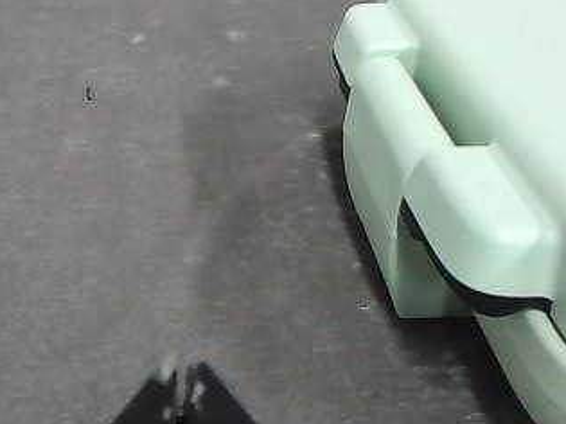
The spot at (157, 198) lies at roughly 14.6 inches from the camera.
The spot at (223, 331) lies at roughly 11.9 inches from the camera.
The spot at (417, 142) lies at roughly 11.0 inches from the camera.
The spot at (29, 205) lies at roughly 14.1 inches from the camera.
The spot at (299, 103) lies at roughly 17.9 inches from the camera.
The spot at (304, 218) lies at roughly 14.4 inches from the camera.
